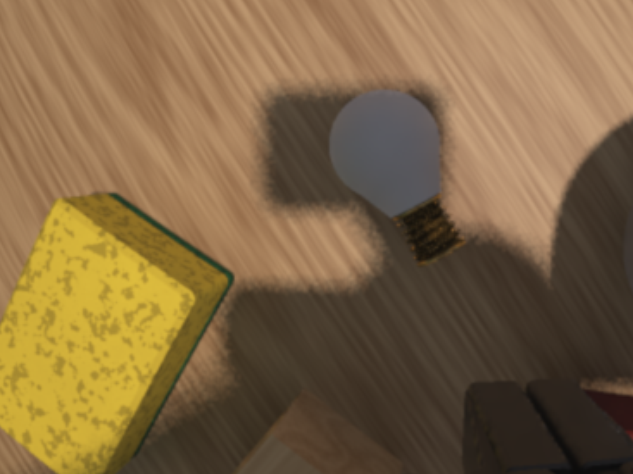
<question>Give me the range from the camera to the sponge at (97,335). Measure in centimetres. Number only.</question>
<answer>20.8</answer>
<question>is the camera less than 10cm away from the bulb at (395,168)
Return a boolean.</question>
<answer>false</answer>
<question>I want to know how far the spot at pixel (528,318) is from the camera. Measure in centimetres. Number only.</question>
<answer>21.9</answer>
